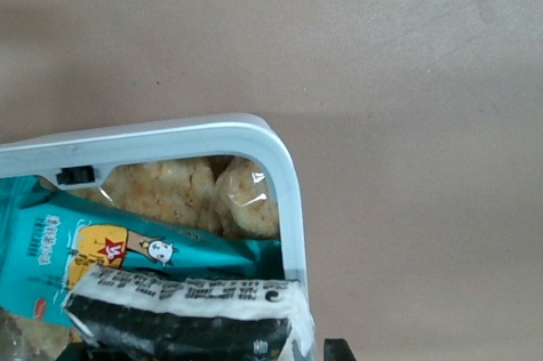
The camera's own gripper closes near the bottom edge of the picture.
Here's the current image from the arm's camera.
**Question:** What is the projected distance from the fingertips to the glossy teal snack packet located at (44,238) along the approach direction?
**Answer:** 0.5 cm.

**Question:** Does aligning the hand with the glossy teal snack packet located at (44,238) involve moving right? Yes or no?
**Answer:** No.

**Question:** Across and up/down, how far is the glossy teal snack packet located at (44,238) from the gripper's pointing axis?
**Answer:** 6.1 cm to the left, 4.2 cm up.

